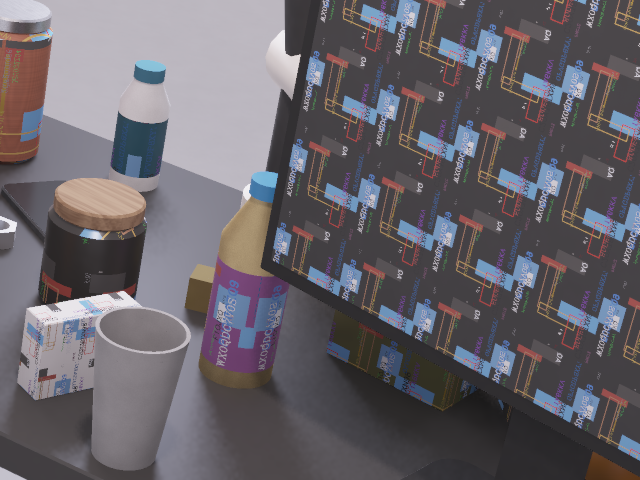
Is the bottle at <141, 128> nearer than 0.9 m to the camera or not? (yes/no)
no
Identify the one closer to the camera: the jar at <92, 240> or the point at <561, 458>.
The point at <561, 458> is nearer.
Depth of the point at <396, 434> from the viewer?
Its depth is about 1.37 m.
